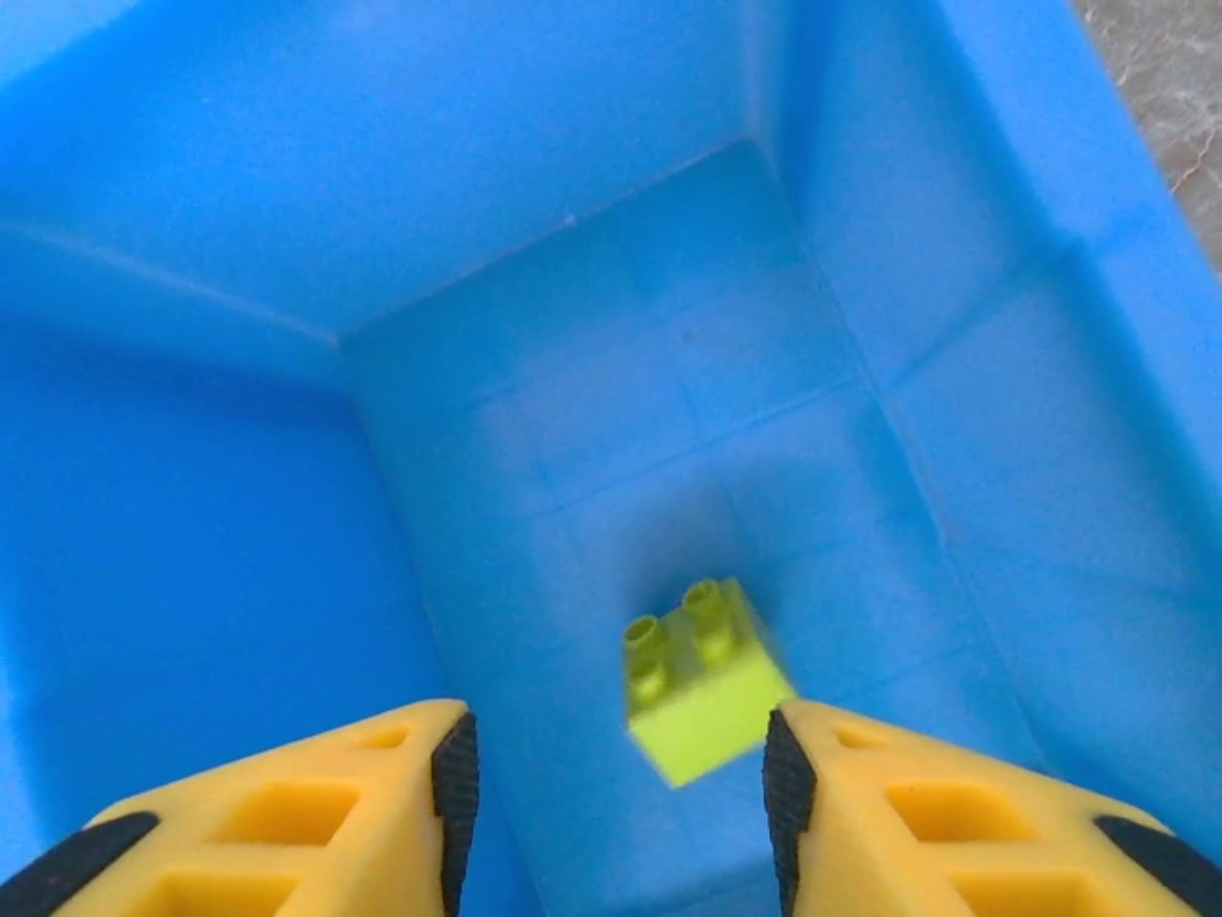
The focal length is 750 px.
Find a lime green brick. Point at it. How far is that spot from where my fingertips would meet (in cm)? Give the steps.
Where the fingertips would meet: at (621, 733), depth ≈ 9.3 cm
Lime green brick: at (701, 677), depth ≈ 14.6 cm
Ahead = object depth - fingertip depth = 14.6 - 9.3 = 5.3 cm
Right of the fingertips ≈ 1.6 cm
Down from the fingertips ≈ 0.9 cm
Distance = sqrt(ahead^2 + right^2 + down^2) = sqrt(5.3^2 + 1.6^2 + 0.9^2) = 5.6 cm
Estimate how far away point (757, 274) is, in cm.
18.1
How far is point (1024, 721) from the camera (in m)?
0.166
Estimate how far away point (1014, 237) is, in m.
0.084
